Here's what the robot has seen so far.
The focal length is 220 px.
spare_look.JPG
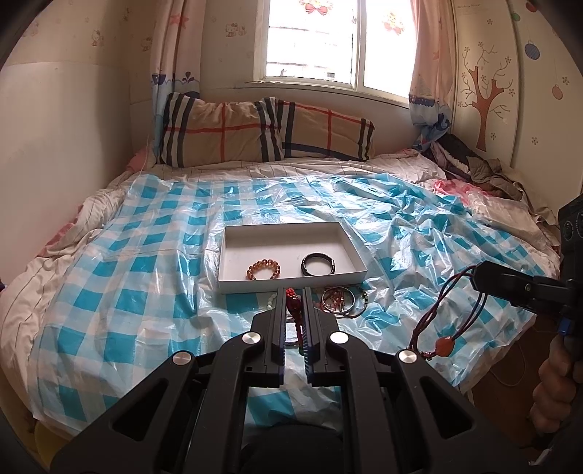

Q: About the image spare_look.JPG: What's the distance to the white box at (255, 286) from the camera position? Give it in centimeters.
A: 40.1cm
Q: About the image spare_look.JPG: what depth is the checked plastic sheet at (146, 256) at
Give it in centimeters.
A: 44.2cm
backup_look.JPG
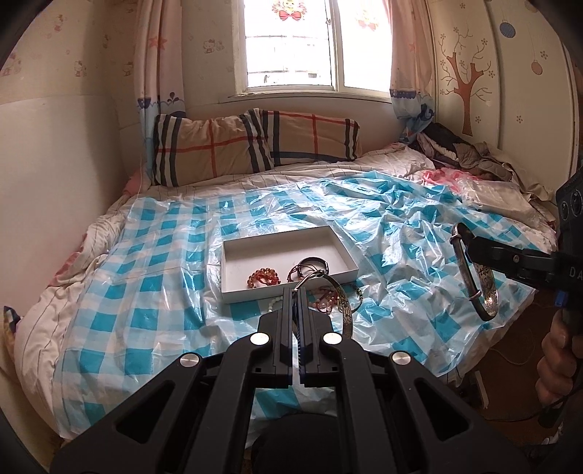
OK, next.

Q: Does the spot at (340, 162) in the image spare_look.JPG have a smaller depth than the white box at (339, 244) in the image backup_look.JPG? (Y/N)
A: N
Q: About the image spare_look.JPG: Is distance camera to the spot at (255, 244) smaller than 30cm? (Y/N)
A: N
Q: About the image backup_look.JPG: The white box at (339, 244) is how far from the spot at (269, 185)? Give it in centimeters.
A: 57.4cm
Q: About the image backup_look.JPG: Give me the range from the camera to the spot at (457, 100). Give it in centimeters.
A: 112.9cm
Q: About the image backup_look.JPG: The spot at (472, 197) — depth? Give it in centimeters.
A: 70.5cm
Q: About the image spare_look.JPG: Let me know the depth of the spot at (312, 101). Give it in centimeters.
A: 114.6cm
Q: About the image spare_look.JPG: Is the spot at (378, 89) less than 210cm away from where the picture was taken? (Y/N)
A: Y
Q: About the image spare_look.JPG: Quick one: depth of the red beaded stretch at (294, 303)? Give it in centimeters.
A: 11.6cm
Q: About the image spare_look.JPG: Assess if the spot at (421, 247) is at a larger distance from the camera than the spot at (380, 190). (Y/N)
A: N
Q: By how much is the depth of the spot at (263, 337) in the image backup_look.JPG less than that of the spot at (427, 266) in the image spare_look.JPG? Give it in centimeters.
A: 38.0cm
